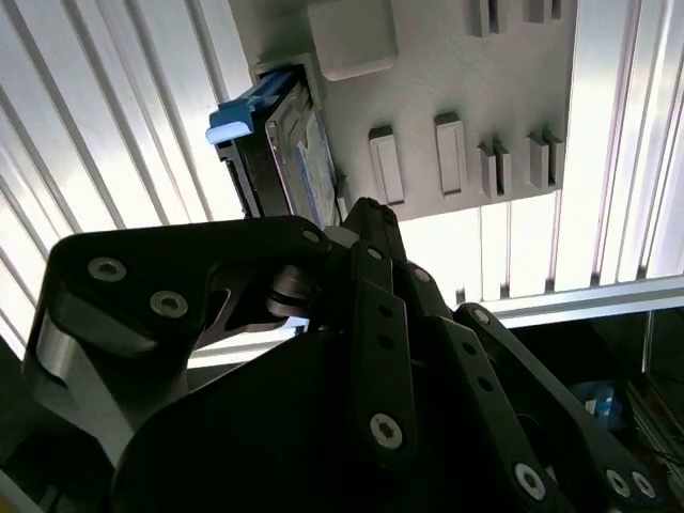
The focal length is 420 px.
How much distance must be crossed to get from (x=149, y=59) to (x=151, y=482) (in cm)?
30.7

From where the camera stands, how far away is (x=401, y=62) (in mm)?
279

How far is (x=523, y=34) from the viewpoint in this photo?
269 millimetres

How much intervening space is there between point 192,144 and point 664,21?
33.0 centimetres

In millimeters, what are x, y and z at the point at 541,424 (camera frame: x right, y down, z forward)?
(46, 39, 96)

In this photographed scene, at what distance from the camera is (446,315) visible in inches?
4.51

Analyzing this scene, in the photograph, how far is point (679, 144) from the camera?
1.011 ft

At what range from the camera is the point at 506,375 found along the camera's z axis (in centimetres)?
10.7

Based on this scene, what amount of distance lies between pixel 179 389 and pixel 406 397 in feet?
0.13

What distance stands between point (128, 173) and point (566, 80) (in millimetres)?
329

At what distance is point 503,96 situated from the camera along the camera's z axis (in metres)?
0.29

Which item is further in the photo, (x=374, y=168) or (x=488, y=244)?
(x=488, y=244)

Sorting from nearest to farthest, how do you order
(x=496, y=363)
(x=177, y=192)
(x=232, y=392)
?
(x=232, y=392) < (x=496, y=363) < (x=177, y=192)

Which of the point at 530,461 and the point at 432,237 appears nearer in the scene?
the point at 530,461

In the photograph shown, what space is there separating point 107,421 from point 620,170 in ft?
1.20

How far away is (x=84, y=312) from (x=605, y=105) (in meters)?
0.34

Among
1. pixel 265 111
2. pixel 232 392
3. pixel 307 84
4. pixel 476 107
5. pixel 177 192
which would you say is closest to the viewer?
pixel 232 392

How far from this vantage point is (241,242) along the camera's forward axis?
0.328ft

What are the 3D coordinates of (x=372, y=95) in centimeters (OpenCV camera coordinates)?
(2.2, -10.9, 29.0)

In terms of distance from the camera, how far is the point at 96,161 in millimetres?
327

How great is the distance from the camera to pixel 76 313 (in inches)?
2.77

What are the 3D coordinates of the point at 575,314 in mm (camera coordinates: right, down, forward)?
(219, 57, 392)

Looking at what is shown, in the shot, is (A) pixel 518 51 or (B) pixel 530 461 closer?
(B) pixel 530 461
